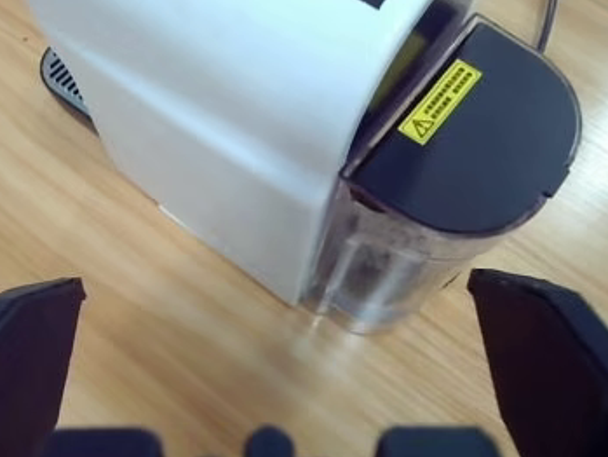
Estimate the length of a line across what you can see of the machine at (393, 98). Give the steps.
Physical size ≈ 24.7 cm
Edge pixels: (86, 98), (575, 98)
Apparent size = 575 − 86 = 489 px
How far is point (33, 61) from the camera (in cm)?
41.0
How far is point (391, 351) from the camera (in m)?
0.353
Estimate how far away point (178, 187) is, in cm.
32.0
